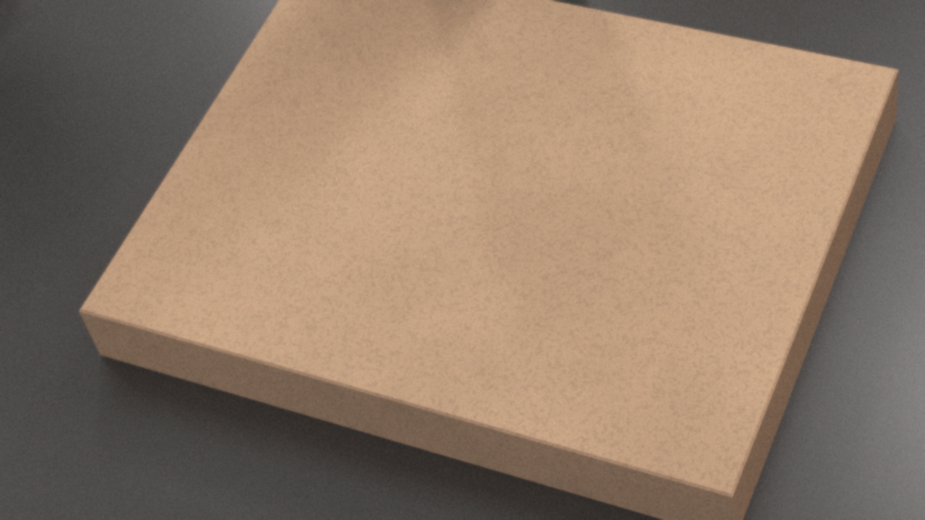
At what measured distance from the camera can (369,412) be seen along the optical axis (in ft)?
2.129

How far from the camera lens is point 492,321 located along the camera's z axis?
0.649 metres

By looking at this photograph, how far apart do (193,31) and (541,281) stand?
0.724 feet

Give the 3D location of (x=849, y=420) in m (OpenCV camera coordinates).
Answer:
(0.127, 0.053, 0.638)

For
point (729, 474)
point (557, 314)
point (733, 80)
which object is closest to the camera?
point (729, 474)

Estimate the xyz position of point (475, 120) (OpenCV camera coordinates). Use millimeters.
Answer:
(5, -51, 706)

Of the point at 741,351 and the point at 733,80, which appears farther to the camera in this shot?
the point at 733,80

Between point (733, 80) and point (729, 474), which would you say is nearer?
point (729, 474)

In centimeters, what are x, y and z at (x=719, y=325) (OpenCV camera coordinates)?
(8.4, 2.1, 63.5)

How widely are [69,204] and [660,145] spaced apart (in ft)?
0.754

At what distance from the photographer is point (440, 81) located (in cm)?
72.1

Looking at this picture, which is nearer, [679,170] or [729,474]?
[729,474]

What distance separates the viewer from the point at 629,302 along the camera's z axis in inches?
25.43

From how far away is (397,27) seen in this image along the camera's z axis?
74.2cm

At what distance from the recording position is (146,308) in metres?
0.673

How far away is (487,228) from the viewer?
2.211 feet

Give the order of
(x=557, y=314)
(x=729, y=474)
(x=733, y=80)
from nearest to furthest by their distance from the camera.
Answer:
(x=729, y=474)
(x=557, y=314)
(x=733, y=80)

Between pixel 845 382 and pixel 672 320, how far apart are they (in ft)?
0.206

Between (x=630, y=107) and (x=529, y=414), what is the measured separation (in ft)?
0.441

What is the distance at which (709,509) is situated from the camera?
607mm

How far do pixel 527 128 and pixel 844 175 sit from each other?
11.4 centimetres

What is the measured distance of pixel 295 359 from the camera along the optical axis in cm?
65.1
